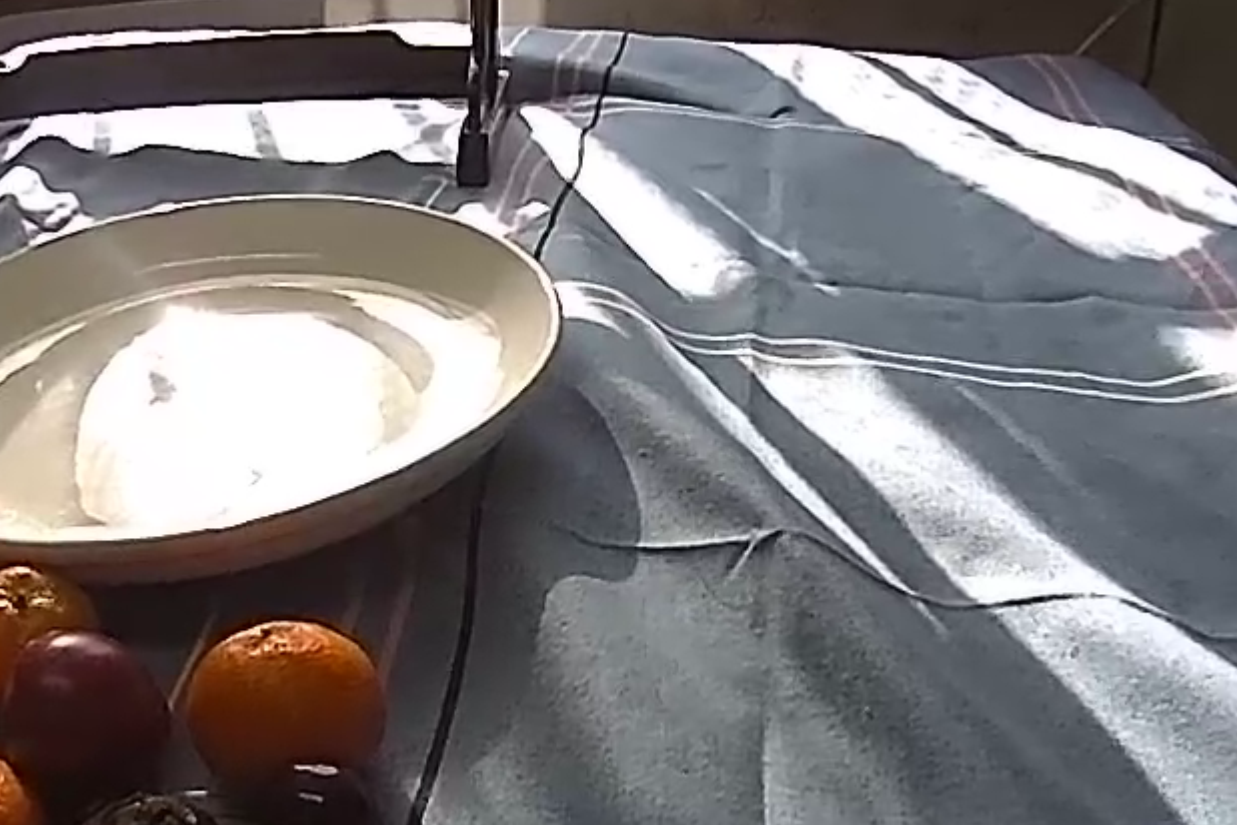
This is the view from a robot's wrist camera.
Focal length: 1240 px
**Question:** Looking at this photo, what's the depth of the orange near 275,695, in cm?
**Answer:** 26.0 centimeters

**Question:** What's the orange near 275,695's width, in cm?
**Answer:** 3.3 centimeters

**Question:** Estimate depth: the plate near 197,389. Answer in cm.
**Answer:** 42.9 centimeters

